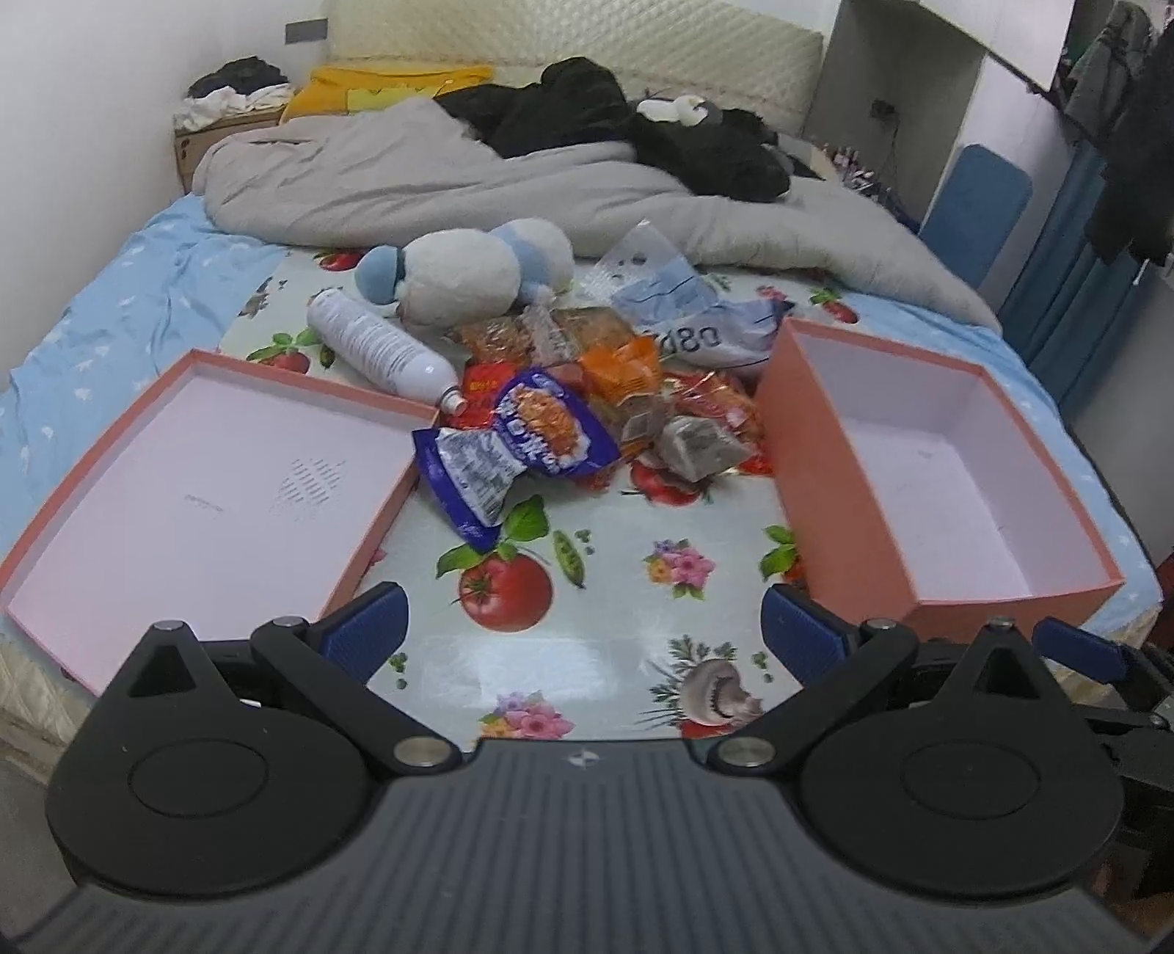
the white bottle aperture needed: 2in
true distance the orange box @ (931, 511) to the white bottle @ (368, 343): 25in
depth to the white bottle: 20in
